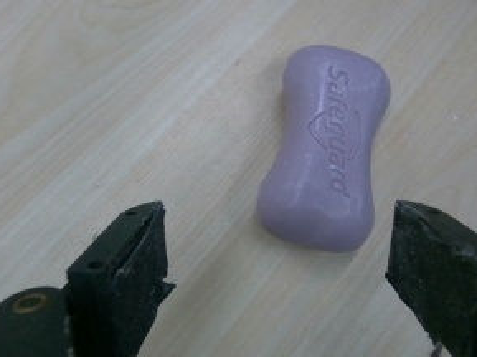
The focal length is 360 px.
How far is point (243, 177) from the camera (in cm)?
17.2
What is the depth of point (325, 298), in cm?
16.6
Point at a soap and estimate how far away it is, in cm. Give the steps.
Position in the image: (324, 149)
Edge pixels: (307, 245), (349, 51)
Size in the image = sqrt((349 - 307)^2 + (245 - 51)^2) = 198 px
Physical size ≈ 8.9 cm
Depth = focal length * physical size / size in the image = 360 * 8.9 / 198 = 16.2 cm
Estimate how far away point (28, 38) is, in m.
0.170
